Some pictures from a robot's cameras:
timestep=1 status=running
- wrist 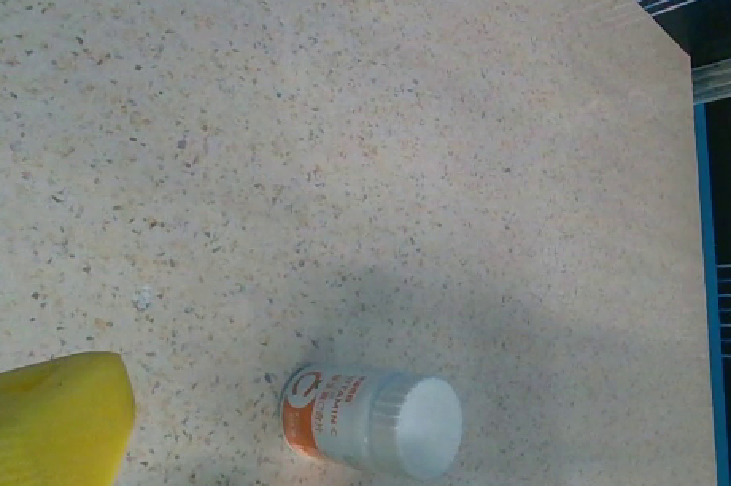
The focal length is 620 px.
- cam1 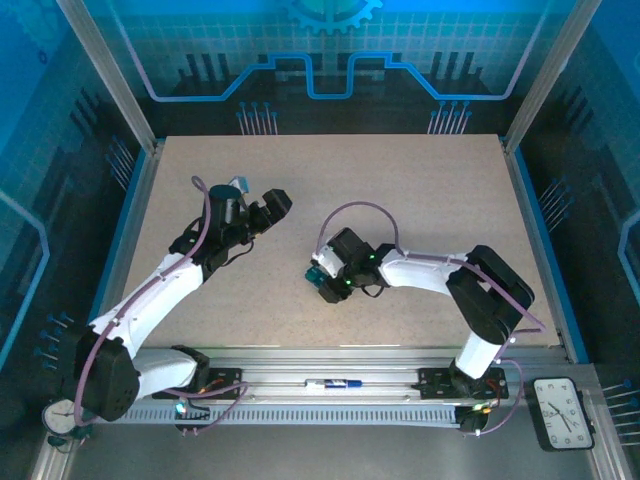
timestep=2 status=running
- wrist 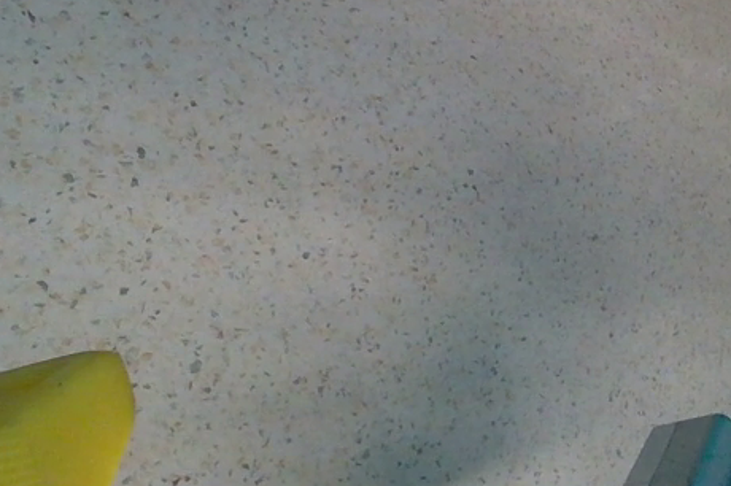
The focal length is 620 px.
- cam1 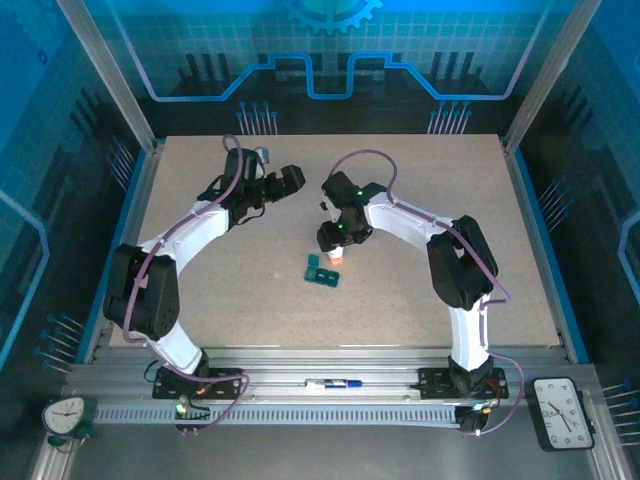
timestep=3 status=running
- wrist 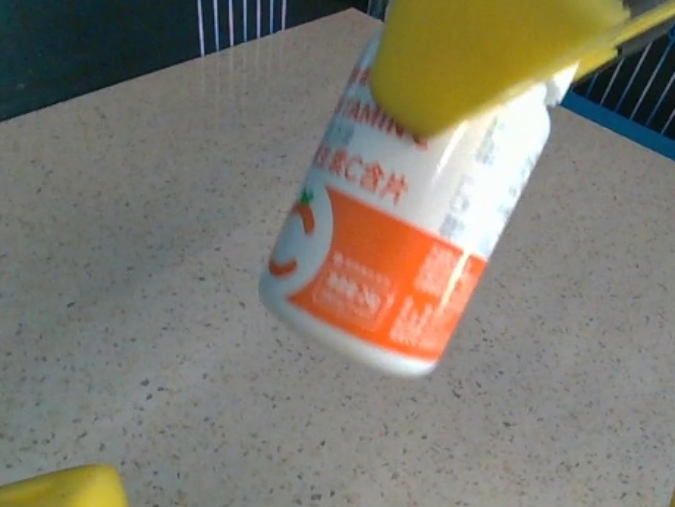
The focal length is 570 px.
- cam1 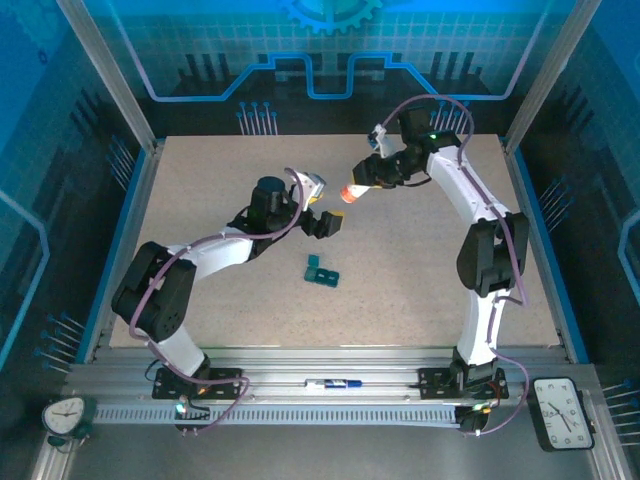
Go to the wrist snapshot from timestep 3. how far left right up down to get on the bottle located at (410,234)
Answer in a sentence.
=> The offset is 0.2cm right and 3.4cm up.
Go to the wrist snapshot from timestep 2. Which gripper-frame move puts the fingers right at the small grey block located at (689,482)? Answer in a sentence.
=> Move the gripper 6.6cm right, 7.2cm down and 3.7cm forward.
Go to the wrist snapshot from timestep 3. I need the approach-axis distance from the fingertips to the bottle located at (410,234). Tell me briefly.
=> 3.1cm in the pointing direction.
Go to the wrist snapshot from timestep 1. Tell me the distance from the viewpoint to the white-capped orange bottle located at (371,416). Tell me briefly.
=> 25.4cm.
